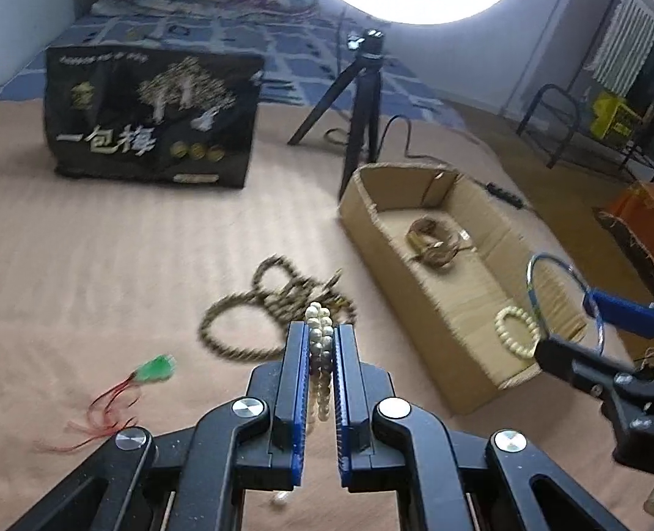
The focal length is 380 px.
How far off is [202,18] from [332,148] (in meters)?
0.732

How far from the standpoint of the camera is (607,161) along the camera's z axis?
224.6 centimetres

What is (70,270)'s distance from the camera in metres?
0.276

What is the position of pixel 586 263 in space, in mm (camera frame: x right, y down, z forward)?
(985, 10, 1186)

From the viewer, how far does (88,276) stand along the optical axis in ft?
0.920

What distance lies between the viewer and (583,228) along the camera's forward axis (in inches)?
53.83

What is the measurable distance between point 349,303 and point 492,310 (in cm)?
16.7

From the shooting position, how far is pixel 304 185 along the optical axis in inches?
17.52

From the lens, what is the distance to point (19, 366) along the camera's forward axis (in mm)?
208

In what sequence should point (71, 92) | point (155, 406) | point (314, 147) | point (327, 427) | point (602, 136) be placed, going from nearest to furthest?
point (155, 406) < point (327, 427) < point (71, 92) < point (314, 147) < point (602, 136)

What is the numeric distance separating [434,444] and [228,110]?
1.182 ft

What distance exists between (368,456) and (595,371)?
0.126 meters

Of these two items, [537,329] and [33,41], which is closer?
[537,329]

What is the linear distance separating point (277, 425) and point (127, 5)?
1.164 m

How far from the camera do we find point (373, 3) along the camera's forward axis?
316mm

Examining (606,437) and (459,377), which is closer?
(459,377)

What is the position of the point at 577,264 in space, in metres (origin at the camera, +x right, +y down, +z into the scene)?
(0.923, 0.011, 1.166)

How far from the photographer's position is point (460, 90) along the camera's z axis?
1851 millimetres

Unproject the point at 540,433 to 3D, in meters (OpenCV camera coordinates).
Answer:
(0.207, 0.167, 0.298)

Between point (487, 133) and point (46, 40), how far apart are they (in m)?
1.881

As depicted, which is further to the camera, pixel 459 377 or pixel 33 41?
pixel 33 41

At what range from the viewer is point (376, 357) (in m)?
0.314

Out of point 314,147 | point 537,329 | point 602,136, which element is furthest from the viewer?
point 602,136
